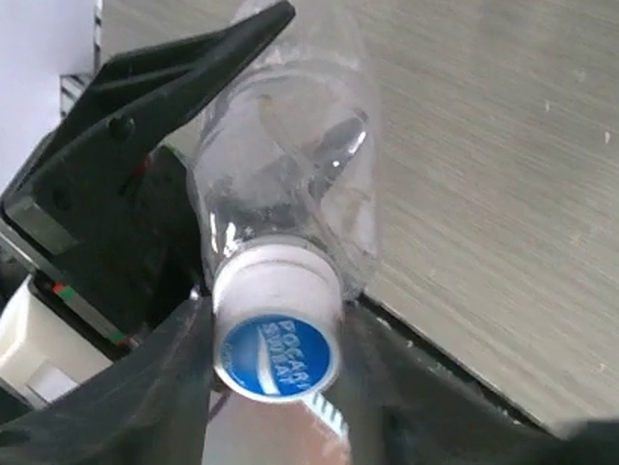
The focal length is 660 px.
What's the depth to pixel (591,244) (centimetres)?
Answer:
34.7 centimetres
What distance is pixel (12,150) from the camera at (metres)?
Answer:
0.748 metres
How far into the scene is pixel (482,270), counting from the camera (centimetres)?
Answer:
39.9 centimetres
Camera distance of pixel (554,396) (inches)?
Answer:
15.1 inches
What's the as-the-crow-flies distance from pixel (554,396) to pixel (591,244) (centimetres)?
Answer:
9.7 centimetres
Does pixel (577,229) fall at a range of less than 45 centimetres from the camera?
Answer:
Yes
